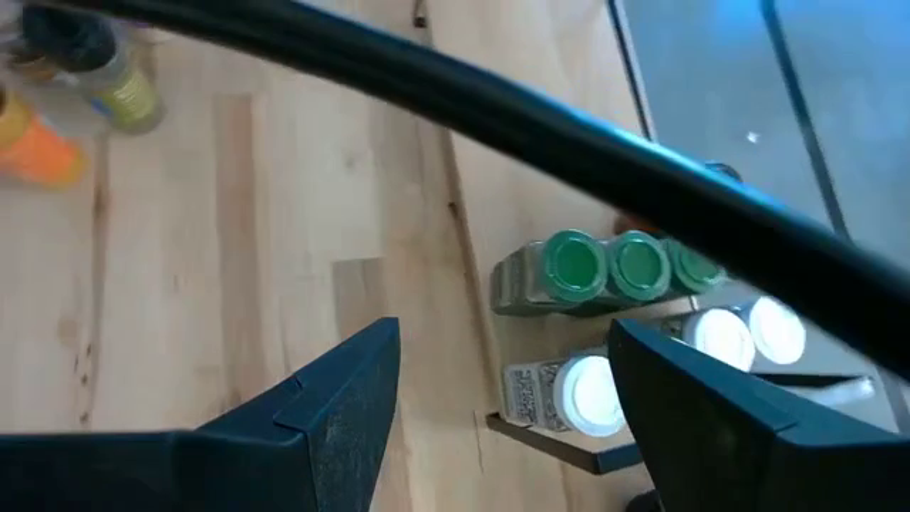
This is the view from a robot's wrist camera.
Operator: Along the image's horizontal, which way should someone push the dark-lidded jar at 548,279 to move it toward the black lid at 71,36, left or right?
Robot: Left
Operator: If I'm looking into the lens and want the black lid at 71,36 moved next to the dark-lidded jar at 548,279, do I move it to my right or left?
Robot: Left
